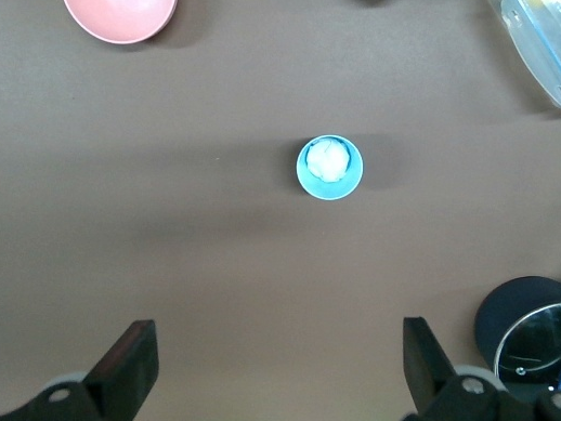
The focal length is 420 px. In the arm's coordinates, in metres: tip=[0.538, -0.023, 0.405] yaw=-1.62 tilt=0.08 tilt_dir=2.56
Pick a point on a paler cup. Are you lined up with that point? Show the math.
Paler cup: pixel (328, 169)
Going straight down, the gripper lands at: (310, 162)
Gap right in the picture ≈ 0.023 m
Gap up in the picture ≈ -0.009 m
Picture right, in the arm's axes = (cos(yaw), sin(yaw)) = (cos(-1.62), sin(-1.62)) = (-0.049, -0.999)
Picture up, in the arm's axes = (-sin(yaw), cos(yaw)) = (0.999, -0.049)
Move = gap right × picture right + gap up × picture up = 0.023 × (-0.049, -0.999) + (-0.009) × (0.999, -0.049) = (-0.010, -0.023) m
New position = tip + move = (0.538, -0.023) + (-0.010, -0.023) = (0.528, -0.046) m
Length of the move = √((-0.010)² + (-0.023)²) = 0.025 m
Lined up (within 0.02 m)? 0.025 ≥ 0.02, so no
